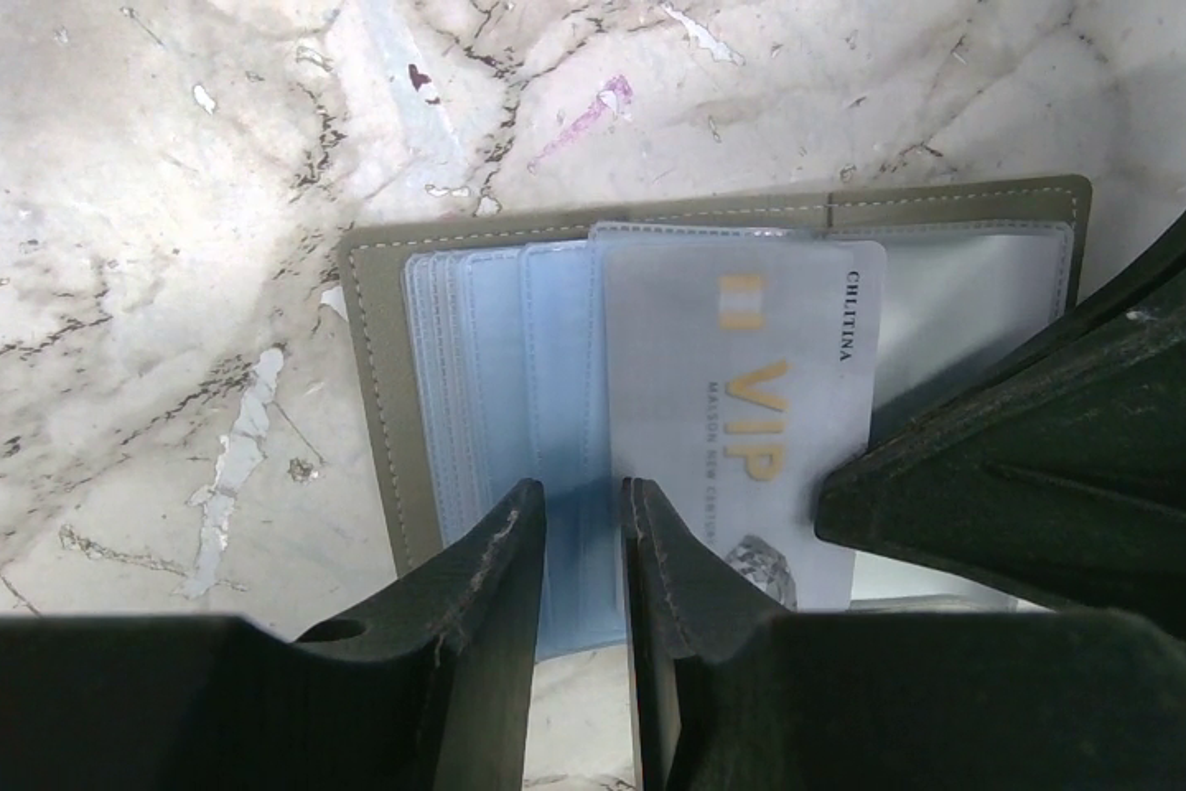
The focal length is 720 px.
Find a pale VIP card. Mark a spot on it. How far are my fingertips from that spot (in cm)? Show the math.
Where the fingertips would meet: at (586, 494), depth ≈ 14.9 cm
Pale VIP card: at (743, 317), depth ≈ 14.1 cm
Ahead = object depth - fingertip depth = 14.1 - 14.9 = -0.8 cm
Right of the fingertips ≈ 3.1 cm
Down from the fingertips ≈ -3.6 cm
Straight-line distance = √(ahead² + right² + down²) = √((-0.8)² + 3.1² + (-3.6)²) = 4.8 cm
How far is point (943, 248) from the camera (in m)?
0.16
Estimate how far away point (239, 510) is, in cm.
15.4
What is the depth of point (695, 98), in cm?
14.7
